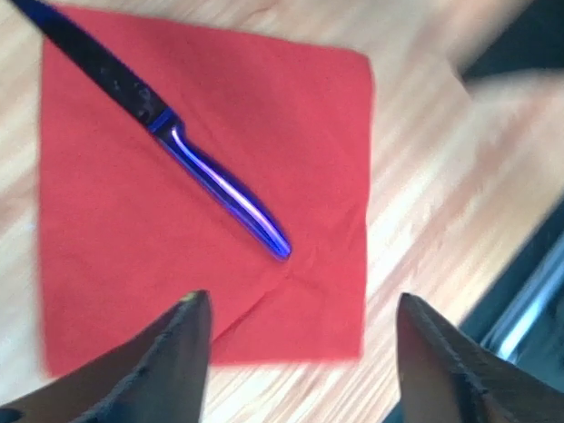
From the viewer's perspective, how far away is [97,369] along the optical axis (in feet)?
0.31

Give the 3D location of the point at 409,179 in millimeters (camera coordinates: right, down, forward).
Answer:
(87, -22, 401)

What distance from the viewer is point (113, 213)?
0.34 m

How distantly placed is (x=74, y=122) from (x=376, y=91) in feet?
0.62

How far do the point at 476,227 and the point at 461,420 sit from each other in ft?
1.16

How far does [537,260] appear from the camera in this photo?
0.44 metres

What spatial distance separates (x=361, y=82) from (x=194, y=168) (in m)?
0.12

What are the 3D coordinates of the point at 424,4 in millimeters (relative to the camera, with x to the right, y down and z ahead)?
(98, -141, 404)

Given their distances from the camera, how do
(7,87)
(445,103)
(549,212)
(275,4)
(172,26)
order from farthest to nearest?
(549,212), (445,103), (275,4), (172,26), (7,87)

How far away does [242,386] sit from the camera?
1.194 feet

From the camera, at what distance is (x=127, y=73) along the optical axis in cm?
33.6

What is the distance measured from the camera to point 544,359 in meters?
0.44

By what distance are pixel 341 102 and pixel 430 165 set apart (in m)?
0.08

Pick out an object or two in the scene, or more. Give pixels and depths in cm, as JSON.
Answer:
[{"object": "paper napkin", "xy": [113, 244], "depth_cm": 33.6}, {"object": "blue-purple knife", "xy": [162, 122], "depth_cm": 34.2}]

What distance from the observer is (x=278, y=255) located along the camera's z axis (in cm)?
36.6

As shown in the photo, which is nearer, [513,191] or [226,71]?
[226,71]

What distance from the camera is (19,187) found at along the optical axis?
322 mm

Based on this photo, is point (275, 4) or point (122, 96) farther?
point (275, 4)
